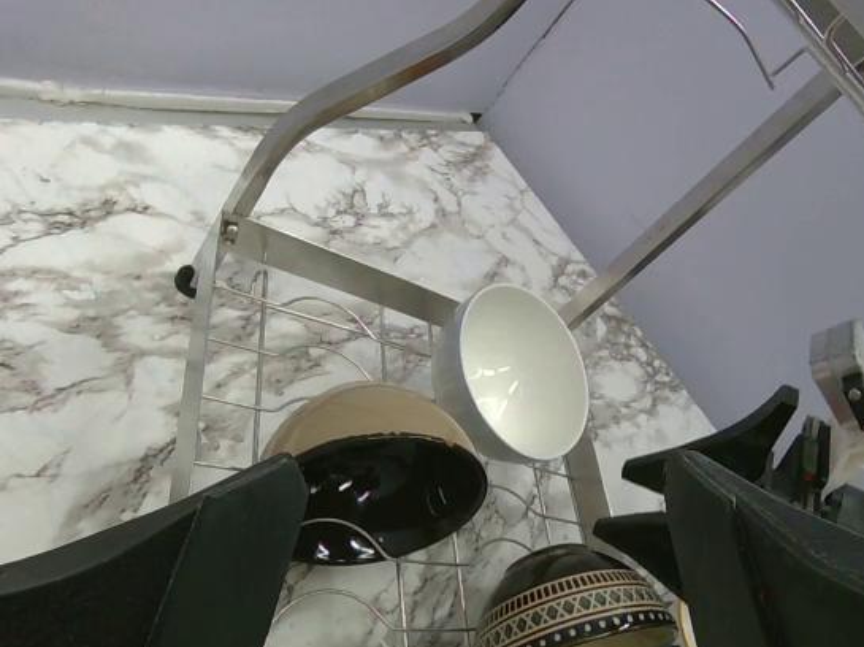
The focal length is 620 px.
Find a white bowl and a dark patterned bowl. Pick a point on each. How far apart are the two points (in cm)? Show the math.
White bowl: pixel (509, 370), depth ~ 42.6 cm
Dark patterned bowl: pixel (573, 617), depth ~ 29.6 cm
Offset across the image ~ 12.5 cm
Depth offset = 42.6 - 29.6 = 13.0 cm
Straight-line distance = sqrt(offset across the image**2 + depth offset**2) = sqrt(12.5**2 + 13.0**2) = 18.0 cm
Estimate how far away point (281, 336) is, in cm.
42.8
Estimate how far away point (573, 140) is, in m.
0.83
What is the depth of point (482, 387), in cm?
41.3
